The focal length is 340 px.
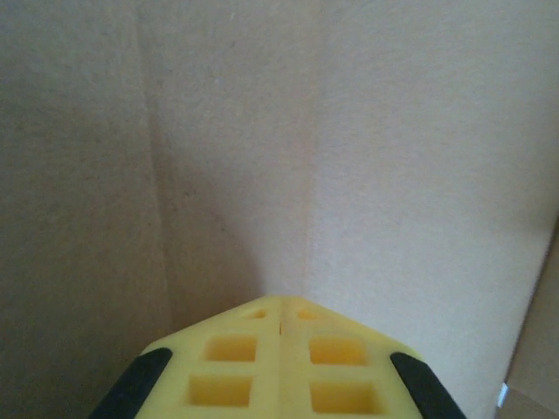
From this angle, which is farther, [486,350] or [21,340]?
[486,350]

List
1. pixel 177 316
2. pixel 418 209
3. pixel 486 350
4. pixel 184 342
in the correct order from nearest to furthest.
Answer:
pixel 184 342
pixel 177 316
pixel 418 209
pixel 486 350

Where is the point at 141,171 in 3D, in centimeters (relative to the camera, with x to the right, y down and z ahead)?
(-3.2, -0.8, 7.9)

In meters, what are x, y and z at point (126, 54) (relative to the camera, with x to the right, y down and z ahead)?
(-0.032, -0.032, 0.072)

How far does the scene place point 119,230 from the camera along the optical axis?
80 mm

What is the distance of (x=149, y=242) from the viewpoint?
3.28 inches

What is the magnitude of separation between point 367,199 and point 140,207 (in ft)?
0.227

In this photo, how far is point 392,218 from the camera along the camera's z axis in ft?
0.395

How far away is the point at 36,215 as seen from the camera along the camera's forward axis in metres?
0.069

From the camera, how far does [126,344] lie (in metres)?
0.086

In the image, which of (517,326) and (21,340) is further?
(517,326)

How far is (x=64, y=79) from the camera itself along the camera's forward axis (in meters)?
0.069

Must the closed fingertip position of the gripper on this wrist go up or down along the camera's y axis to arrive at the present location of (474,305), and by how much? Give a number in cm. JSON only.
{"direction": "down", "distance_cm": 1.9}

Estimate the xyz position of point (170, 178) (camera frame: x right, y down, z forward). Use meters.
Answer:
(-0.026, -0.007, 0.082)

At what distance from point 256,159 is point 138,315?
50 mm

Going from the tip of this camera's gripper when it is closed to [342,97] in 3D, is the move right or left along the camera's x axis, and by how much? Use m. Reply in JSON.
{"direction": "right", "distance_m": 0.017}

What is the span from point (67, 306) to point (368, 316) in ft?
0.324

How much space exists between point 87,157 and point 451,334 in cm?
17.1

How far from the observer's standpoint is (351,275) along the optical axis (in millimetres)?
118

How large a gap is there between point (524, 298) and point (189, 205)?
0.659 feet

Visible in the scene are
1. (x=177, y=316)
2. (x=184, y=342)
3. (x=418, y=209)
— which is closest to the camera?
(x=184, y=342)

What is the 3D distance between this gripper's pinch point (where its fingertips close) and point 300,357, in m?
0.033

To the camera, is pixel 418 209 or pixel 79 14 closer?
pixel 79 14

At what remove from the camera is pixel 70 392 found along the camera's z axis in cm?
7.9

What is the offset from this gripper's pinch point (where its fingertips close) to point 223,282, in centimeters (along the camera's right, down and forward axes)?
(-1.6, -0.9, 0.0)

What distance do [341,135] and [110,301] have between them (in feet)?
0.248

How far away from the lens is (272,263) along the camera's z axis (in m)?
0.101
